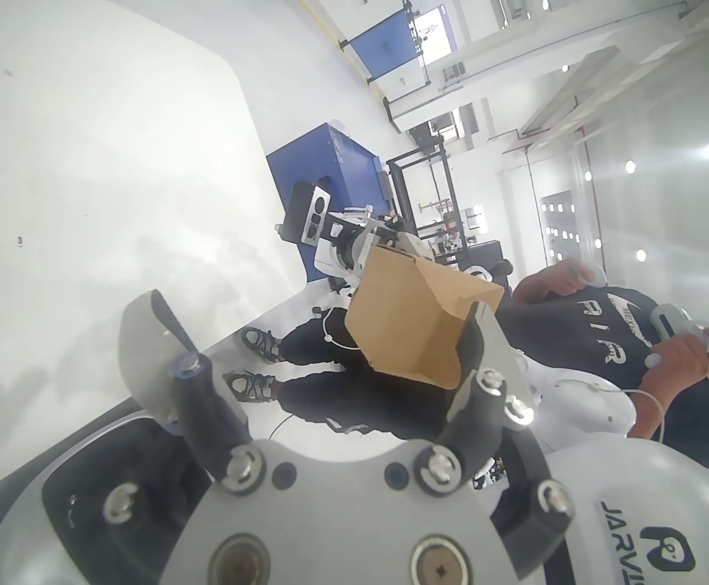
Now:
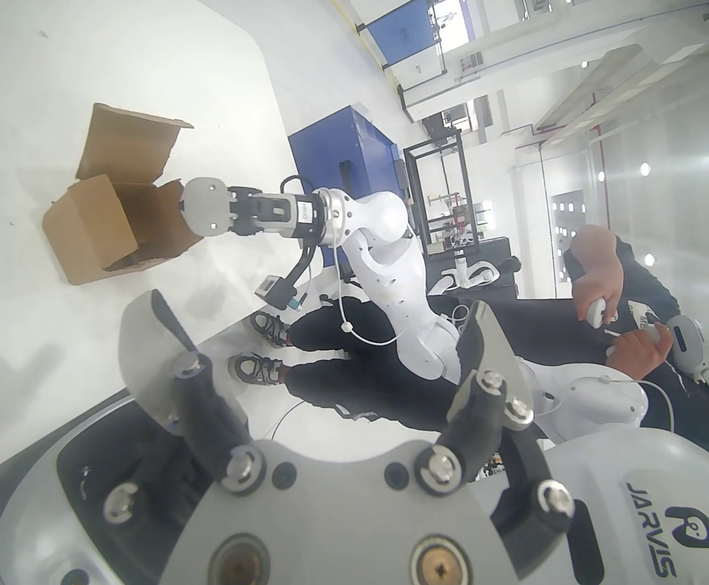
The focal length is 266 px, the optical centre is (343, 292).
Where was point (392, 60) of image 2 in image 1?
[377, 74]
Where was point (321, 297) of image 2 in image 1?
[314, 309]
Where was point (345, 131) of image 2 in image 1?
[322, 147]
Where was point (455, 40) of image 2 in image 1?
[437, 52]
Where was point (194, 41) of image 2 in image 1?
[164, 68]
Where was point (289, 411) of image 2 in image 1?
[285, 427]
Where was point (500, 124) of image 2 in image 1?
[486, 131]
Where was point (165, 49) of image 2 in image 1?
[134, 78]
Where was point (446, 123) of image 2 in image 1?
[433, 132]
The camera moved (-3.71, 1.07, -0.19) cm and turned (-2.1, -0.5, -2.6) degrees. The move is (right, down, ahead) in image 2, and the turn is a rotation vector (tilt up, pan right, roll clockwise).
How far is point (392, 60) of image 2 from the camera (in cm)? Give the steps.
Same point in image 1: (377, 74)
Lens distortion: too large to triangulate
Depth by eye ~ 442.4 cm
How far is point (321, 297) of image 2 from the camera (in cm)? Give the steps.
Same point in image 1: (314, 309)
Lens distortion: small
Corrected for the turn = (314, 309) rotated by (2.1, 0.5, 2.6) degrees = (316, 298)
Shift in x = 316 - 321 = -5 px, too small to triangulate
Depth by eye ~ 197.0 cm
